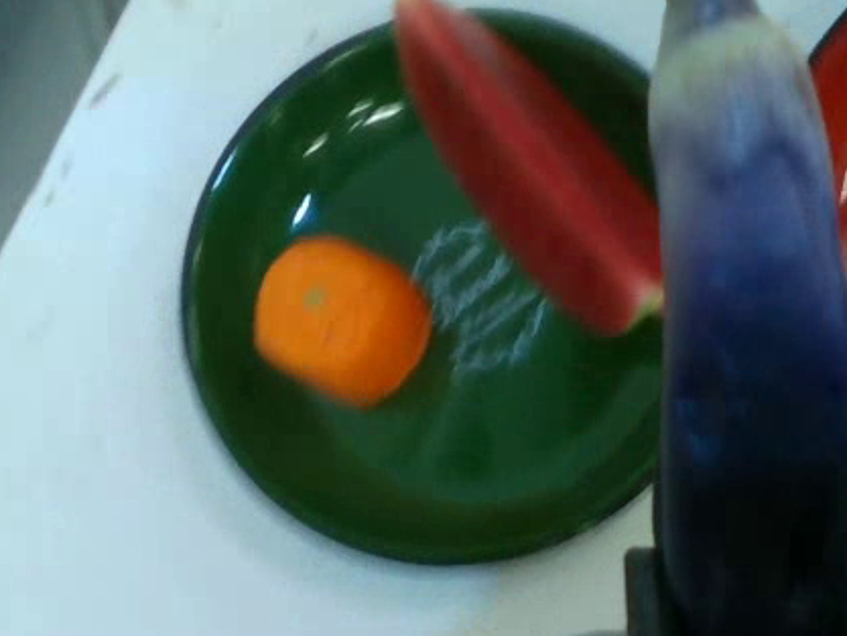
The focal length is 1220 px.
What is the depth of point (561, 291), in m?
0.44
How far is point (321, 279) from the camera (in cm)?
45.1
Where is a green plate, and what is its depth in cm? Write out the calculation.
Pixel: (514, 441)
Opposite edges: (225, 148), (574, 532)
Size in the image = sqrt((574 - 225)^2 + (532 - 148)^2) = 519 px
Real size ≈ 20.9 cm
Distance from the camera = focal length * real size / size in the image = 1220 * 20.9 / 519 = 49.1 cm
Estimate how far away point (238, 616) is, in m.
0.50
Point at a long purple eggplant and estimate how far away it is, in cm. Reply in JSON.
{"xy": [766, 513], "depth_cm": 14.6}
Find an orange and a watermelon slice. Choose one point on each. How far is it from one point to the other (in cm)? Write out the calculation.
Orange: pixel (342, 320), depth ≈ 44.9 cm
Watermelon slice: pixel (567, 210), depth ≈ 40.8 cm
Gap across the image ≈ 8.8 cm
Depth gap = 44.9 - 40.8 = 4.1 cm
Total distance = sqrt(gap across the image^2 + depth gap^2) = sqrt(8.8^2 + 4.1^2) = 9.7 cm
